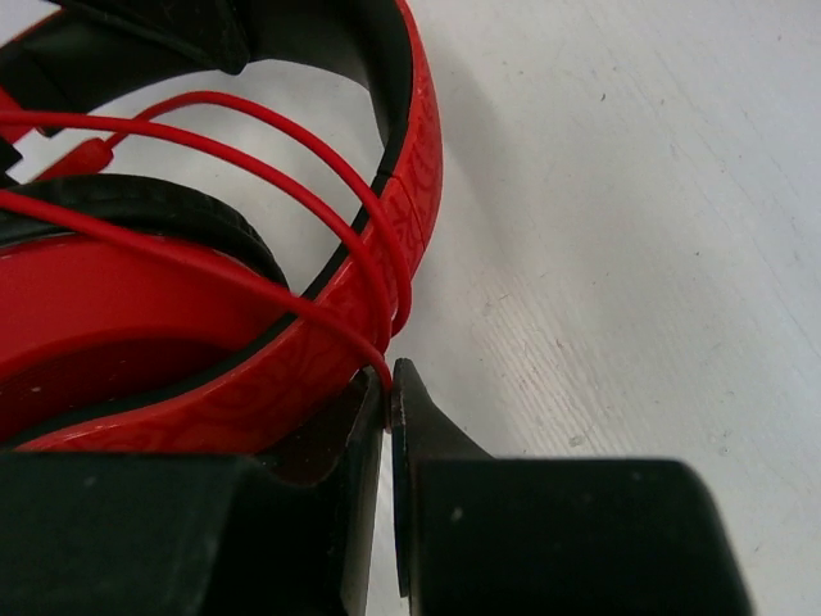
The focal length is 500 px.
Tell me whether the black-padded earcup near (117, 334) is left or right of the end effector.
Relative to my fingers, the black-padded earcup near (117, 334) is on my left.
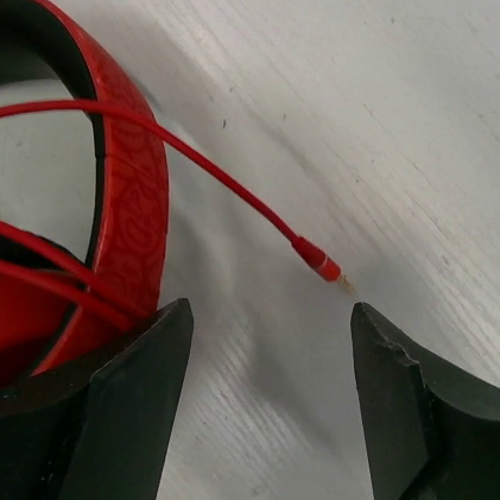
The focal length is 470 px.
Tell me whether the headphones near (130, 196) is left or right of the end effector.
Relative to my fingers, the headphones near (130, 196) is on my left.
